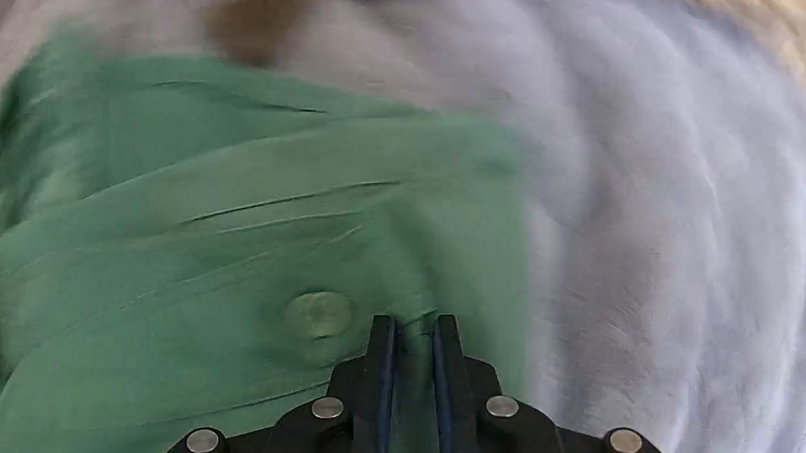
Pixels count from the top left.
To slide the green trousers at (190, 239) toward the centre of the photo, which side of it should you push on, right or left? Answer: Left.
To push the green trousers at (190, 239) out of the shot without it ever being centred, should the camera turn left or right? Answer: Right.
